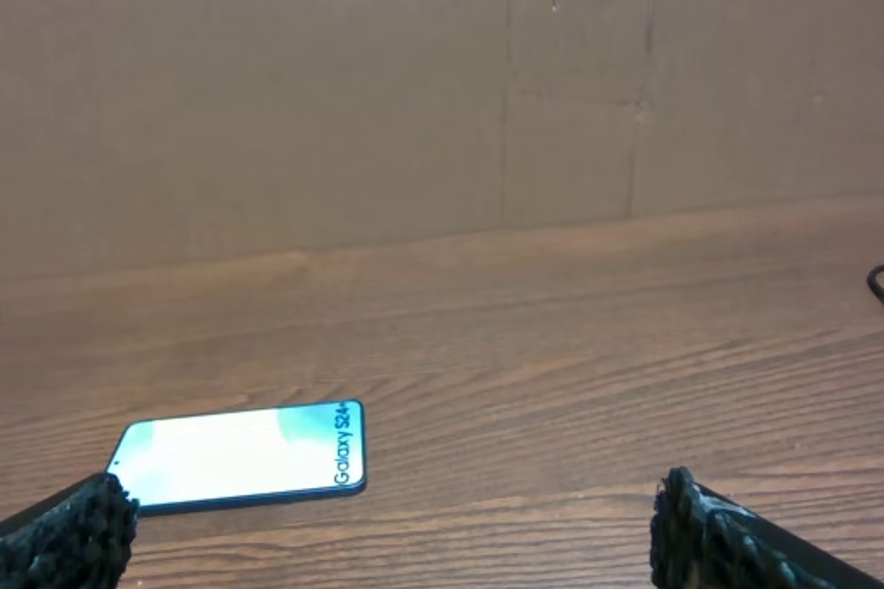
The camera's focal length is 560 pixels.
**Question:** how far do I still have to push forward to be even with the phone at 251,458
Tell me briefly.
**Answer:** About 19.2 cm along the axis.

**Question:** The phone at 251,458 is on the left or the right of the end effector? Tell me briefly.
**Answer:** Left!

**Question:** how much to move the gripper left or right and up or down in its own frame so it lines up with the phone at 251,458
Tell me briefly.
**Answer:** Shift 9.0 cm to the left and 15.9 cm down.

